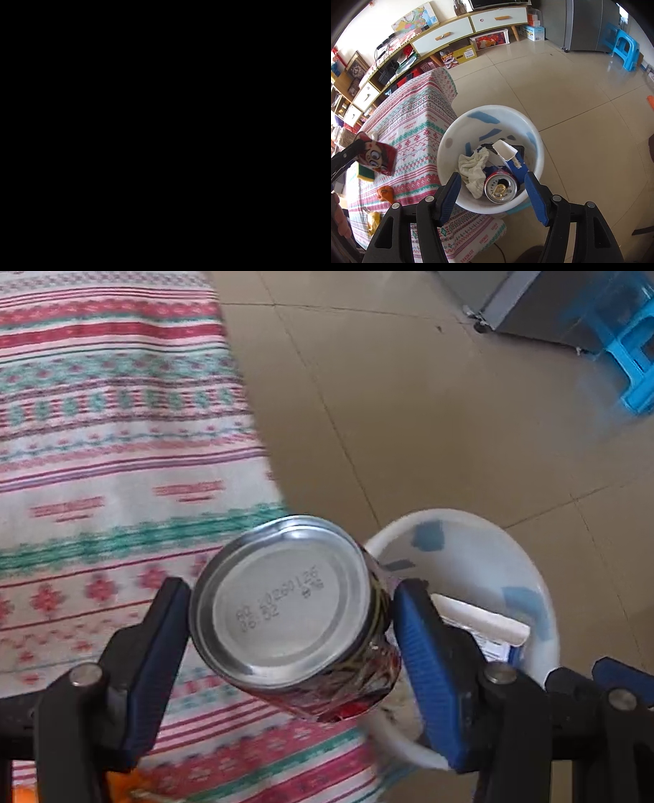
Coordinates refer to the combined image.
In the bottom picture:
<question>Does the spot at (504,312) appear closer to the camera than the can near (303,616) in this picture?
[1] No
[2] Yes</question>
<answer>1</answer>
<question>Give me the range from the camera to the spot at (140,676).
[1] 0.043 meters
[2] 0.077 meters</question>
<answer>2</answer>
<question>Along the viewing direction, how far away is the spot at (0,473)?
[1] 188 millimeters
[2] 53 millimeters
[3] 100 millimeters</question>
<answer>1</answer>
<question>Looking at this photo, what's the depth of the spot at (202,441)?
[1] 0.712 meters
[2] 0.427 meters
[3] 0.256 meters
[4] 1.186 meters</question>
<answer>3</answer>
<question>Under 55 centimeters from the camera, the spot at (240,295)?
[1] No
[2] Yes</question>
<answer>1</answer>
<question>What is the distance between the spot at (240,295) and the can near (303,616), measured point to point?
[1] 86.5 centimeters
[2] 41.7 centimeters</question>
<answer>1</answer>
